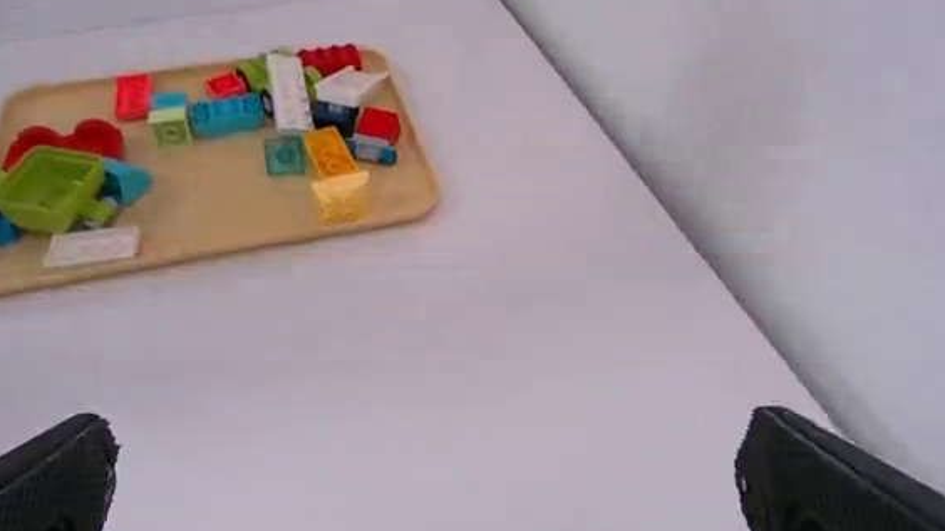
> Depth estimate for the yellow block seen at (342, 198), please.
about 52.8 centimeters
> Which way is the yellow block seen at (342, 198), left or right of the gripper jaws?
left
